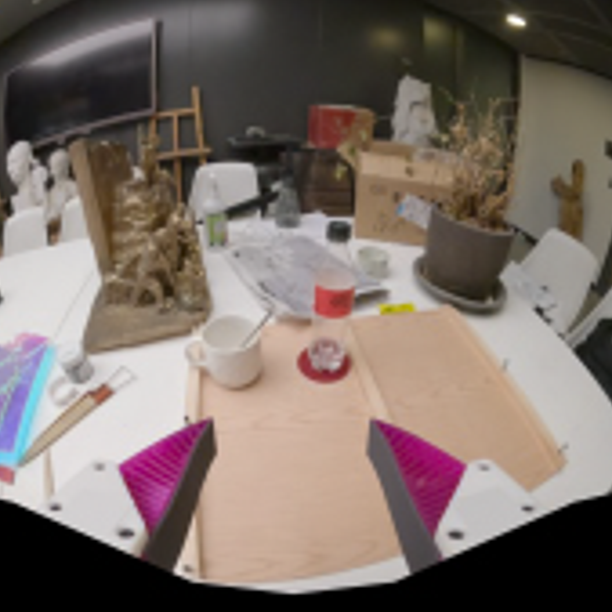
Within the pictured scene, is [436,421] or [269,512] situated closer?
[269,512]

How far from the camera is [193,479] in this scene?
106 millimetres

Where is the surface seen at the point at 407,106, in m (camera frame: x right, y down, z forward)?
(0.756, -1.455, 1.892)

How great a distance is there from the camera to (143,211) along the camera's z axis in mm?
608

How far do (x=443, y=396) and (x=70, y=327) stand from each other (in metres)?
0.77

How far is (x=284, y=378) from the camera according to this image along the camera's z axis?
50.2cm

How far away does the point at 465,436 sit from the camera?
0.41 m

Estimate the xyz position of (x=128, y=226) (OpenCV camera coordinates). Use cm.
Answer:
(-38.4, -17.4, 59.5)

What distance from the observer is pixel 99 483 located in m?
0.07

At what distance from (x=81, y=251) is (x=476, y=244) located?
3.881 ft

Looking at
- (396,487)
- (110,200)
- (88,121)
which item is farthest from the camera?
(88,121)

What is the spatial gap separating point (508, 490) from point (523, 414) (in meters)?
0.48

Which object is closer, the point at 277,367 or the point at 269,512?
the point at 269,512

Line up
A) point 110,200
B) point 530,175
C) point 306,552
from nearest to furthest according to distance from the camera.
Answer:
point 306,552 → point 110,200 → point 530,175

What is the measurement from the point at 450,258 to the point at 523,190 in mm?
3352

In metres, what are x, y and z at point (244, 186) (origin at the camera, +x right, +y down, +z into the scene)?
(-0.342, -0.672, 1.667)

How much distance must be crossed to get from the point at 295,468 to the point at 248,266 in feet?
1.74

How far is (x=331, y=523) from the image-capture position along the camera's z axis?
30.8 centimetres

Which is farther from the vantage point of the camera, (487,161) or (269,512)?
(487,161)

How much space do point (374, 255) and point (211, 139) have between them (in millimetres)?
1910

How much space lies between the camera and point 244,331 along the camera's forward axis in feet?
1.63

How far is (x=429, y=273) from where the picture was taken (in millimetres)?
739

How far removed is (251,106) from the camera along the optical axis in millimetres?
2027
